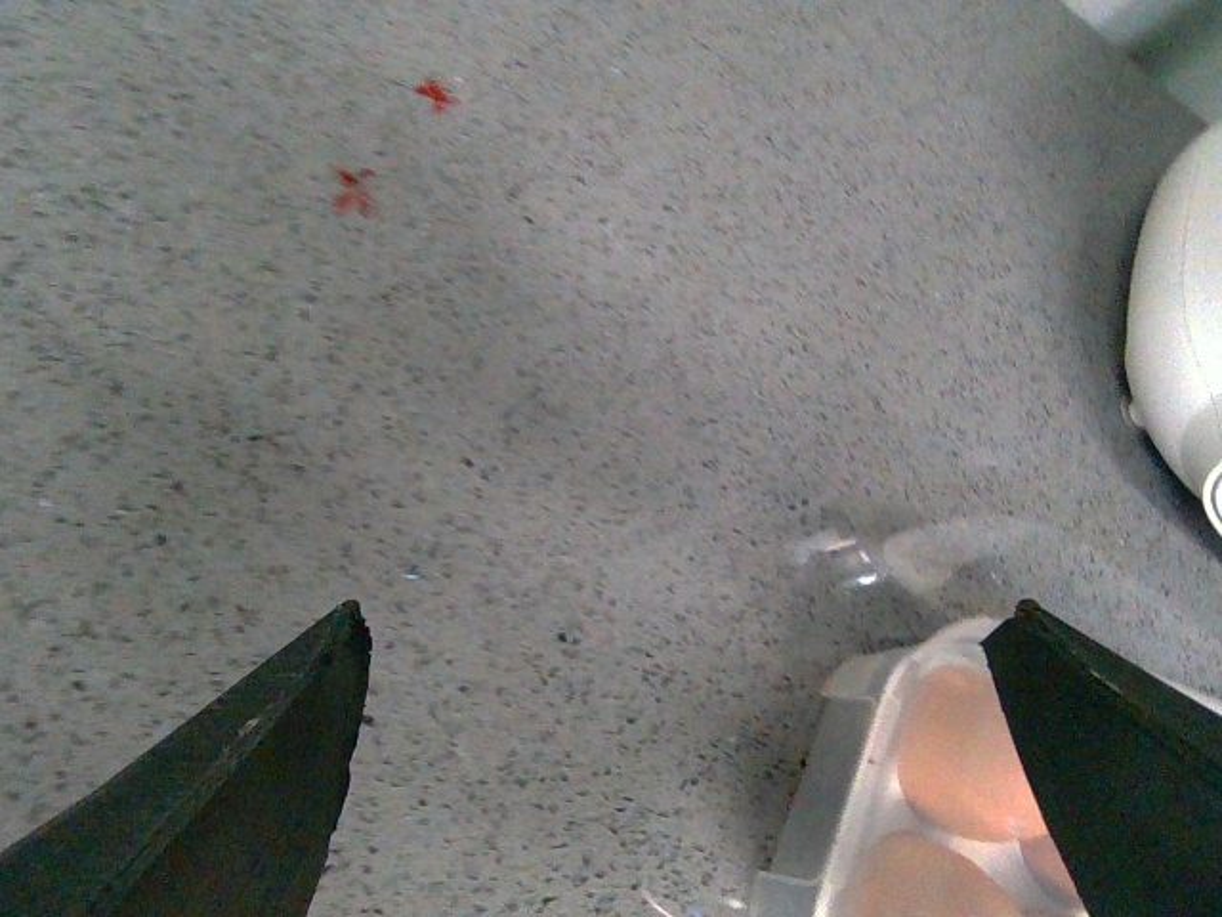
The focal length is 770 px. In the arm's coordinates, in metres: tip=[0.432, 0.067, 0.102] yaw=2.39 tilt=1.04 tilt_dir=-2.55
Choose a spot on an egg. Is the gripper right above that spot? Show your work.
Egg: pixel (909, 877)
Where the gripper would land: (490, 731)
Gap right in the picture: about 0.089 m
Gap up in the picture: about -0.032 m
Picture right, in the arm's axes = (cos(yaw), sin(yaw)) = (cos(2.39), sin(2.39)) = (-0.731, 0.683)
Picture up, in the arm's axes = (-sin(yaw), cos(yaw)) = (-0.683, -0.731)
Move = gap right * picture right + gap up * picture up = 0.089 * (-0.731, 0.683) + (-0.032) * (-0.683, -0.731) = (-0.043, 0.084) m
Goal = tip + move = (0.432, 0.067) + (-0.043, 0.084) = (0.389, 0.151) m
Length of the move = sqrt((-0.043)^2 + 0.084^2) = 0.094 m
Lined up (within 0.02 m)? 0.094 >= 0.02, so no
